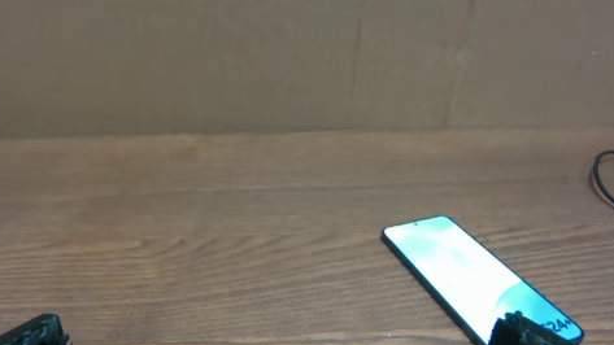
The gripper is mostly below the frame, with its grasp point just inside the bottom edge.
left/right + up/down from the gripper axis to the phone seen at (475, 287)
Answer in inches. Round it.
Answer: right by 6, down by 6
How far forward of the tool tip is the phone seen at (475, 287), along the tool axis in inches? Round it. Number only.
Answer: 8
